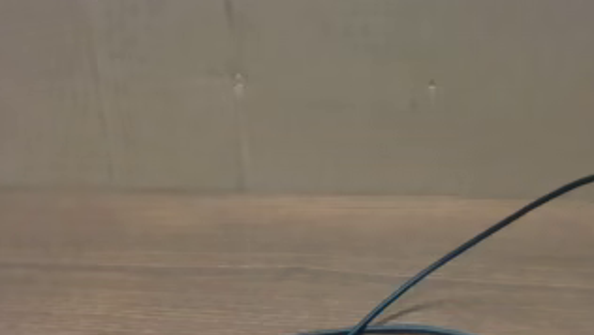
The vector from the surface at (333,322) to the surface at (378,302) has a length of 4 centimeters.
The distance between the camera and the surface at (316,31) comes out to 59 centimeters.
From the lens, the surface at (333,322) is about 43 centimeters away.
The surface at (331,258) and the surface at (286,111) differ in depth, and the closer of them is the surface at (331,258).
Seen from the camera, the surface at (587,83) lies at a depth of 56 centimeters.
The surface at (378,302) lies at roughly 45 centimeters from the camera.
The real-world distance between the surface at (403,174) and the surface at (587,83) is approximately 19 centimeters.
